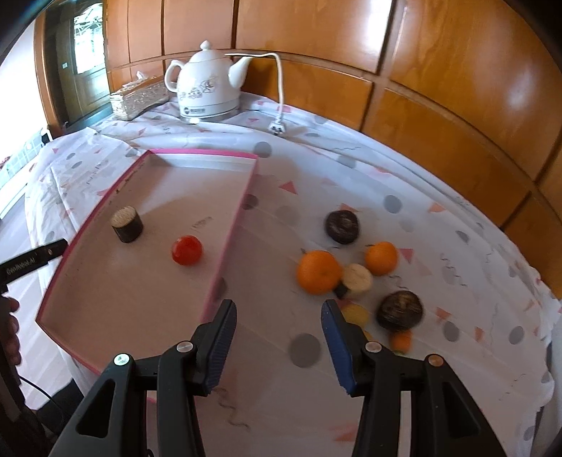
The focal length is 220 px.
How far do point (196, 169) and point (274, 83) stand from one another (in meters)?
0.316

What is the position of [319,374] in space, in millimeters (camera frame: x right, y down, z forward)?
(33, 121, 154)

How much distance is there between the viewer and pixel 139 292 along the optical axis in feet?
0.571

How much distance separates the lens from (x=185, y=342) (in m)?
0.073

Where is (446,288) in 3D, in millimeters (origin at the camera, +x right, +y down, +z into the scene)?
(221, 75, 226)

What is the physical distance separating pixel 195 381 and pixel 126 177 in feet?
0.995

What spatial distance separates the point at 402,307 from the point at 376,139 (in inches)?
13.97

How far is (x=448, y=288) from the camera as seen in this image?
22.5 centimetres

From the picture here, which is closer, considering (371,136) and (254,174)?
(254,174)

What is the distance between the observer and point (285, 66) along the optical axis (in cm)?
40.0

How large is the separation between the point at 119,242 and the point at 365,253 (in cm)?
28.1

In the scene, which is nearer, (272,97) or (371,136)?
(371,136)

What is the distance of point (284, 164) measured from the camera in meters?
0.329

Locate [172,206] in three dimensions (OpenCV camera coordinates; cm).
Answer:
(-13.4, -2.9, 25.0)

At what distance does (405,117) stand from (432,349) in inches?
15.21

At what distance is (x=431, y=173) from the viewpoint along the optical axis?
0.356 meters

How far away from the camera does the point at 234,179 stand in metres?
0.291

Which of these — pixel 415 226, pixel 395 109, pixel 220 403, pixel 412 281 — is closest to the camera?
pixel 220 403

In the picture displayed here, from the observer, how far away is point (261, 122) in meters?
0.439

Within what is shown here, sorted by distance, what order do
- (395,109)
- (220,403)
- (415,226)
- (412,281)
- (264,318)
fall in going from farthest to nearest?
(395,109) → (415,226) → (412,281) → (264,318) → (220,403)

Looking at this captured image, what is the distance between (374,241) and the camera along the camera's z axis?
0.853 ft

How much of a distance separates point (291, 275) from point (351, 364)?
0.150 meters

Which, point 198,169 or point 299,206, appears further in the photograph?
point 198,169
